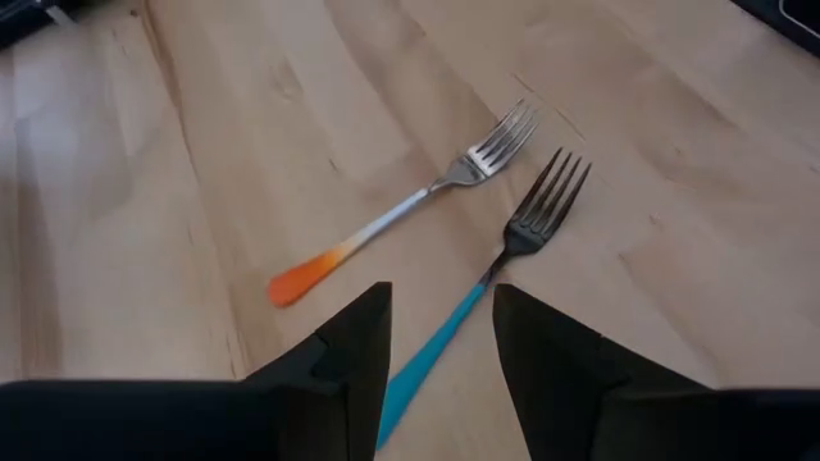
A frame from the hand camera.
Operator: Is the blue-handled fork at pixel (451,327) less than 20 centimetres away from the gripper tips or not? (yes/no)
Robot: yes
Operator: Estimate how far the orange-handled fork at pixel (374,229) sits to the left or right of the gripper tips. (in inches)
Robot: left 1.2
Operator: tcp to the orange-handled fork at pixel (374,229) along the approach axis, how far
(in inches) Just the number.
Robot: 4.6
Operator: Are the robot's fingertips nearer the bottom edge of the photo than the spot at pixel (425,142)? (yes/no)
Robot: yes
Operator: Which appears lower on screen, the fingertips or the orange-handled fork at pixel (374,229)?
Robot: the fingertips
